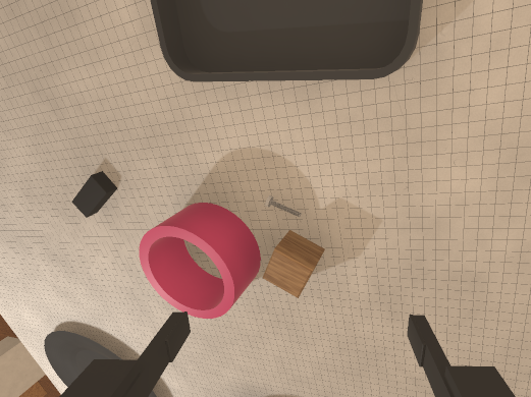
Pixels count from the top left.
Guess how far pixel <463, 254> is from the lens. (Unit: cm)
In camera coordinates, pixel <463, 254> has a depth of 23.7 centimeters.
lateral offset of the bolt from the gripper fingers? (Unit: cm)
The lateral offset of the bolt from the gripper fingertips is 2.2 centimeters to the left.
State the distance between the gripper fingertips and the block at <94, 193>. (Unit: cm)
The gap from the gripper tips to the block at <94, 193> is around 28.4 centimeters.
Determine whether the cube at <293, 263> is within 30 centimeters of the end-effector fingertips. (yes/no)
yes
